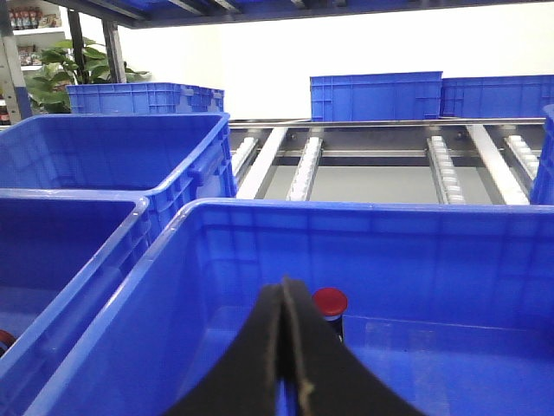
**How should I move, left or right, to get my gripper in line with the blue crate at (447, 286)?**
Right

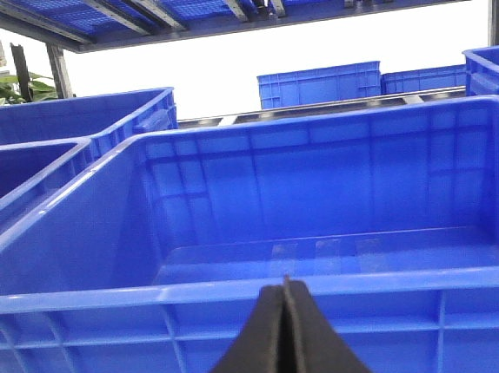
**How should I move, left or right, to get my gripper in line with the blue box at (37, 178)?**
Left

